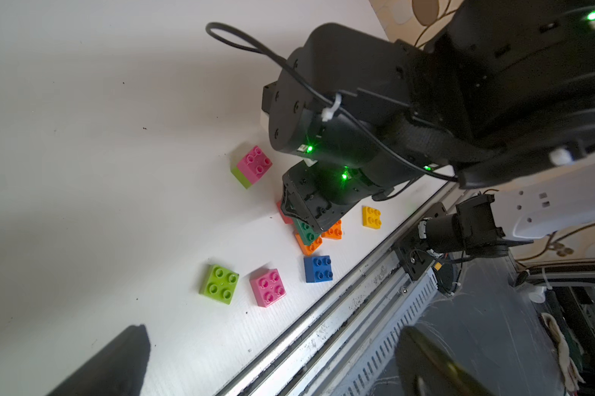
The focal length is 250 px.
Any idea how wide the pink square brick near 267,285 is? No need to be exact.
3 centimeters
